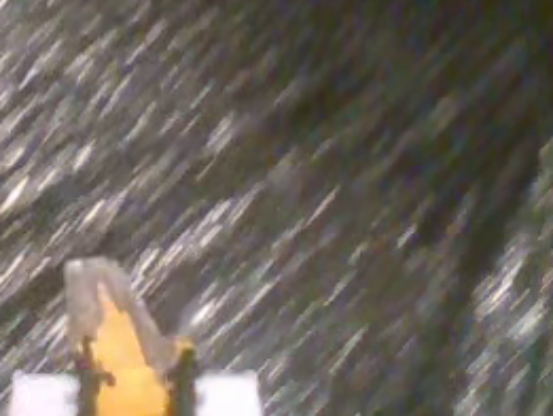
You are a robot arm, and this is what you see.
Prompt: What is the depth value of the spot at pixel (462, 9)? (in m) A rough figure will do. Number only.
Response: 0.33

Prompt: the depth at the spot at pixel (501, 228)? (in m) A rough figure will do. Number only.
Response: 0.33

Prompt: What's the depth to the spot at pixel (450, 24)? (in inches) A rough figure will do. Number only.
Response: 13

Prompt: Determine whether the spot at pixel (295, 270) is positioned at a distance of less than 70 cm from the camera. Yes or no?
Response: Yes

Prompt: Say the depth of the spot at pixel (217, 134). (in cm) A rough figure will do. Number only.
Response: 31

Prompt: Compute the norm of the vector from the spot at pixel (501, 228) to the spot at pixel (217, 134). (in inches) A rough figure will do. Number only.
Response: 3

